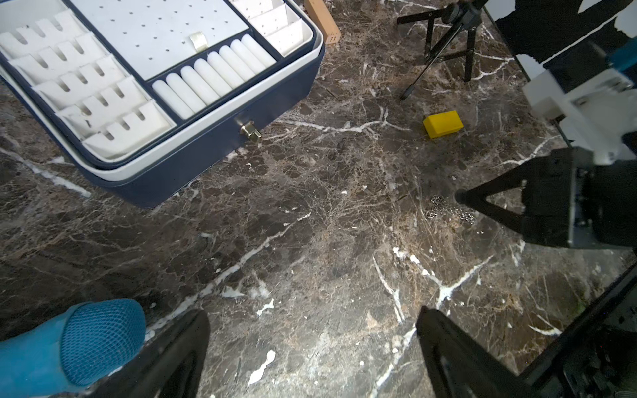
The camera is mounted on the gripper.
Suppose the small yellow block at column 443, row 123 stays put and the blue microphone is blown away from it. Would the blue microphone drift to the right in the photo?
no

In a Ken Burns effect going from the small yellow block at column 443, row 123 to the blue microphone, does the view drift left or right?
left

Would it be incorrect to say the blue microphone sits farther from the lens than the small yellow block at column 443, row 123?
yes

